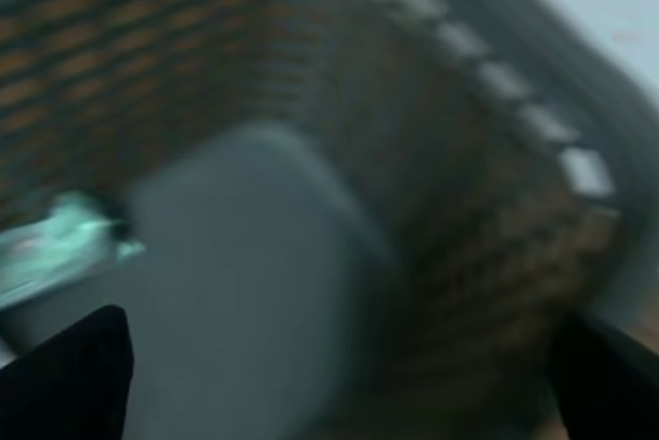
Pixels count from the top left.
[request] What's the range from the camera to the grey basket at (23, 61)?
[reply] About 28.7 centimeters.
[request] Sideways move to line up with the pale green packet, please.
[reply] 19.1 centimeters left.
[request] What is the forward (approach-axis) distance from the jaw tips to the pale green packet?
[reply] About 23.0 centimeters.
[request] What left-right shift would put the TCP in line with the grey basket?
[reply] 16.4 centimeters left.
